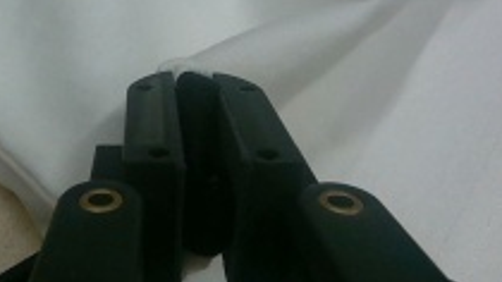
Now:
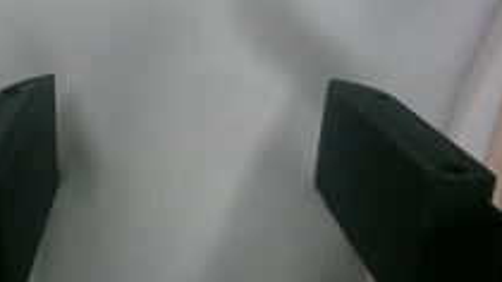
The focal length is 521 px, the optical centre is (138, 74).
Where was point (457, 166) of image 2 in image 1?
on the gripper
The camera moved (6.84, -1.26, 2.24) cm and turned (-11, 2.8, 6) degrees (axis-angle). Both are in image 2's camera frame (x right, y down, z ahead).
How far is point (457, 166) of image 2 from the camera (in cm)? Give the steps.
In image 1: it moves with the camera, so can't triangulate
Estimated depth ≈ 6.8 cm
